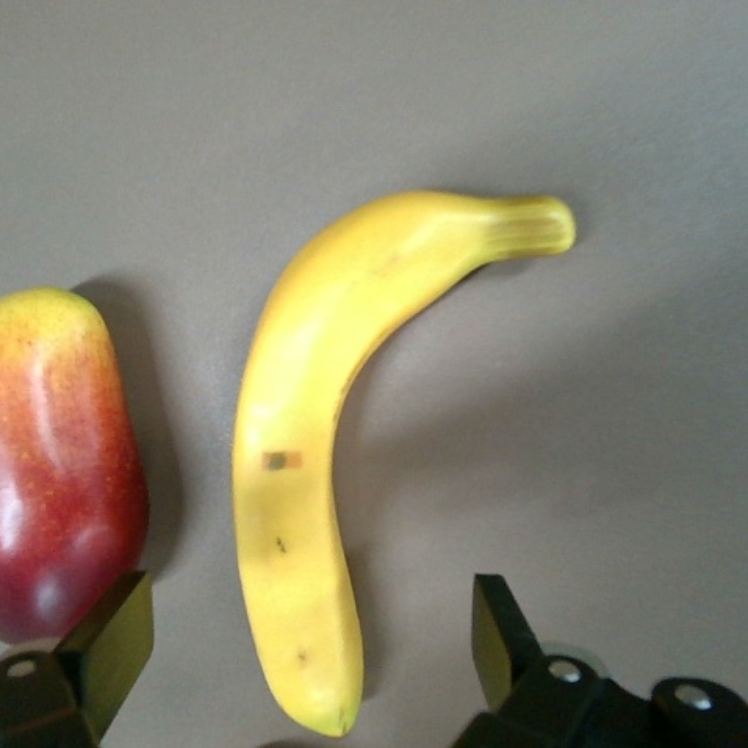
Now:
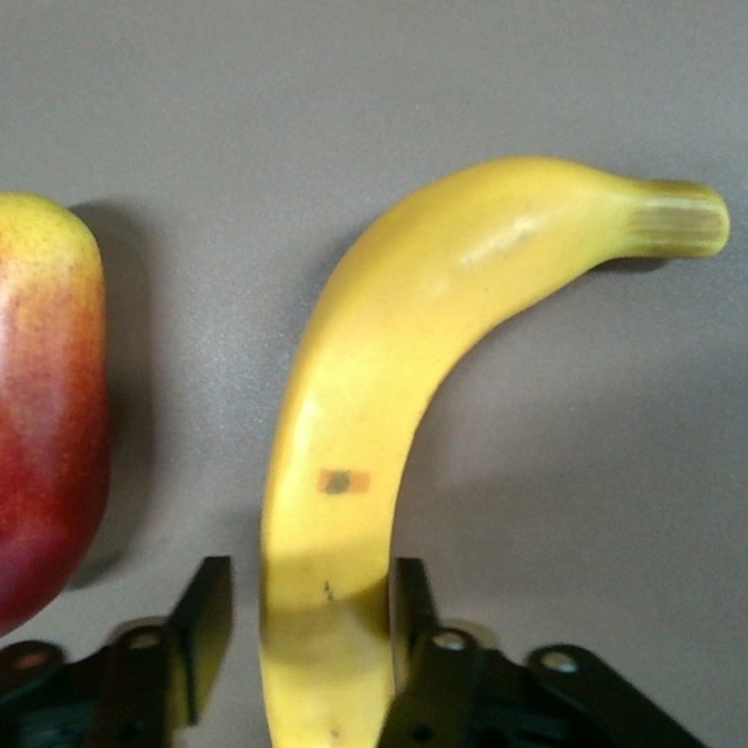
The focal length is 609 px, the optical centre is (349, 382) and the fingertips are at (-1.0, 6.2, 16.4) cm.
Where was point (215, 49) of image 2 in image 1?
[158, 139]
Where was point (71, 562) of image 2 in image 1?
[129, 560]
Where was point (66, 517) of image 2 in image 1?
[118, 525]
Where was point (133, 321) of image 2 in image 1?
[142, 366]
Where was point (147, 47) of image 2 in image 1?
[107, 150]
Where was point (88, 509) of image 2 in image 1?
[134, 517]
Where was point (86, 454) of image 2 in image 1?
[124, 475]
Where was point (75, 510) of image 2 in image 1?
[125, 520]
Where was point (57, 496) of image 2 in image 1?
[108, 511]
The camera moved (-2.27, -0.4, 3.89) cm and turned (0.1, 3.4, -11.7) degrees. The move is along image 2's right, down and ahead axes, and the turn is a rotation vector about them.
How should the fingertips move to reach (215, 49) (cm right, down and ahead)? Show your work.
Match in image 1: (158, 139)
Lens distortion: small
Without the rotation = (158, 139) rotated by (-0.1, -3.4, 11.7) degrees = (173, 98)
Disparity in y = 98 - 49 = 49 px
Pixels from centre = 98 - 382 = -284 px
Depth = (focal length · move down - pixels from centre · move ahead) / disparity = (609 · (-0.4) - (-284) · 3.89) / 49 = (-243.6 - (-1104.76)) / 49 = 861.16 / 49 = 17.6 cm
Right of the camera = (x - centre x) · depth / focal length = (215 - 349) · 17.6 / 609 = -3.9 cm
Down from the camera = (y - centre y) · depth / focal length = (49 - 382) · 17.6 / 609 = -9.6 cm
From the fingertips = (right, down, depth) - fingertips = (-3.9, -9.6, 17.6) - (-1.0, 6.2, 16.4) = (-2.9, -15.8, 1.2) cm
Between the fingers? no
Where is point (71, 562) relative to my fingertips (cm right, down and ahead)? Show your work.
Match in image 1: (129, 560)
Lens distortion: small
Without the rotation = (129, 560) rotated by (-0.1, -3.4, 11.7) degrees = (54, 512)
Disparity in y = 512 - 562 = -50 px
Pixels from centre = 512 - 382 = 130 px
Depth = (focal length · move down - pixels from centre · move ahead) / disparity = (609 · (-0.4) - 130 · 3.89) / (-50) = (-243.6 - 505.7) / (-50) = -749.3 / (-50) = 15.0 cm
Right of the camera = (x - centre x) · depth / focal length = (71 - 349) · 15.0 / 609 = -6.8 cm
Down from the camera = (y - centre y) · depth / focal length = (562 - 382) · 15.0 / 609 = 4.4 cm
From the fingertips = (right, down, depth) - fingertips = (-6.8, 4.4, 15.0) - (-1.0, 6.2, 16.4) = (-5.8, -1.8, -1.4) cm
Between the fingers? no
